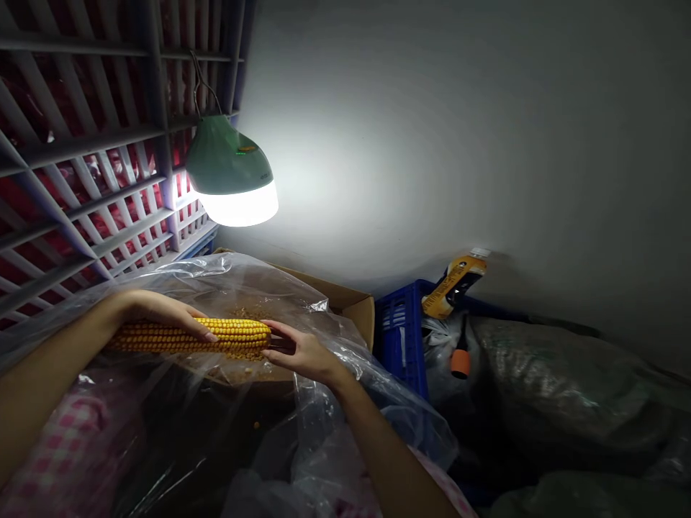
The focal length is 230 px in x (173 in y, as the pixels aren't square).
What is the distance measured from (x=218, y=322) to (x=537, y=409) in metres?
0.570

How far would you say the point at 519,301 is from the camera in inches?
26.17

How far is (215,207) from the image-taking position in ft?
0.895

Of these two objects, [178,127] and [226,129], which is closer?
[178,127]

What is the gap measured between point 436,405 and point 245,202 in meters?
0.593

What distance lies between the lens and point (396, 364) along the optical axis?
1.674ft

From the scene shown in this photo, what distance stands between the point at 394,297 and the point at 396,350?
18.4cm

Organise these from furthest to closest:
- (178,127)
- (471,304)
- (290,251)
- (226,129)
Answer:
(471,304)
(290,251)
(226,129)
(178,127)

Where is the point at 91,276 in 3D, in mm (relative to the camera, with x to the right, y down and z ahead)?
(-274, 26, 195)

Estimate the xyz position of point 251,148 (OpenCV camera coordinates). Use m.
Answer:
(-0.100, -0.157, 0.225)

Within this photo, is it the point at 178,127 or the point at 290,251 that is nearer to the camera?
the point at 178,127

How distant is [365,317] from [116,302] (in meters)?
0.536

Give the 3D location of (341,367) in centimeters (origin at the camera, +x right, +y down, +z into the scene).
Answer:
(-0.7, 17.9, 28.7)

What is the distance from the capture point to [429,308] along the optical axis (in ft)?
1.836

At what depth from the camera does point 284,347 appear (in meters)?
0.327

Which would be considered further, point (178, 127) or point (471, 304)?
point (471, 304)

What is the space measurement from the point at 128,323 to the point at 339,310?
23.30 inches

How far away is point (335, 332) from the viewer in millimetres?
546

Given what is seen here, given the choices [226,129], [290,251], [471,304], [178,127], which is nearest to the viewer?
[178,127]

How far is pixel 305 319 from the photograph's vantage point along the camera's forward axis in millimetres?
572

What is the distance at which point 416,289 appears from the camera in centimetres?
60.4

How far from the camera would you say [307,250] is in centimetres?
62.0

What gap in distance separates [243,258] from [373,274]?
38.6 centimetres
